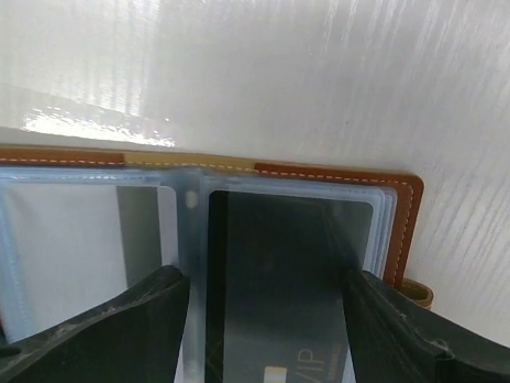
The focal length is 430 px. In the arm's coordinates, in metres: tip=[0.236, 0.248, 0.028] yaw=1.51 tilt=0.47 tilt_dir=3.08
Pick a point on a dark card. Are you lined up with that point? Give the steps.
Dark card: at (275, 327)
Spot straight below the gripper: (265, 274)
Error right in the picture ≈ 0.003 m
Error up in the picture ≈ -0.024 m
Picture right, in the arm's axes = (cos(yaw), sin(yaw)) = (cos(1.51), sin(1.51)) = (0.061, 0.998)
Picture up, in the arm's axes = (-sin(yaw), cos(yaw)) = (-0.998, 0.061)
Move = error right · picture right + error up · picture up = 0.003 · (0.061, 0.998) + (-0.024) · (-0.998, 0.061) = (0.024, 0.002) m
New position = tip + move = (0.236, 0.248) + (0.024, 0.002) = (0.260, 0.250) m
Distance to move = √(0.024² + 0.002²) = 0.024 m
Lined up (within 0.02 m)? 0.024 ≥ 0.02, so no
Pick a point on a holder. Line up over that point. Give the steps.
Holder: at (407, 228)
Spot straight below the gripper: (265, 274)
Error right in the picture ≈ 0.051 m
Error up in the picture ≈ 0.014 m
Picture right, in the arm's axes = (cos(yaw), sin(yaw)) = (cos(1.51), sin(1.51)) = (0.061, 0.998)
Picture up, in the arm's axes = (-sin(yaw), cos(yaw)) = (-0.998, 0.061)
Move = error right · picture right + error up · picture up = 0.051 · (0.061, 0.998) + 0.014 · (-0.998, 0.061) = (-0.011, 0.052) m
New position = tip + move = (0.236, 0.248) + (-0.011, 0.052) = (0.225, 0.300) m
Distance to move = √((-0.011)² + 0.052²) = 0.053 m
Lined up before moving (within 0.02 m)? 0.053 ≥ 0.02, so no
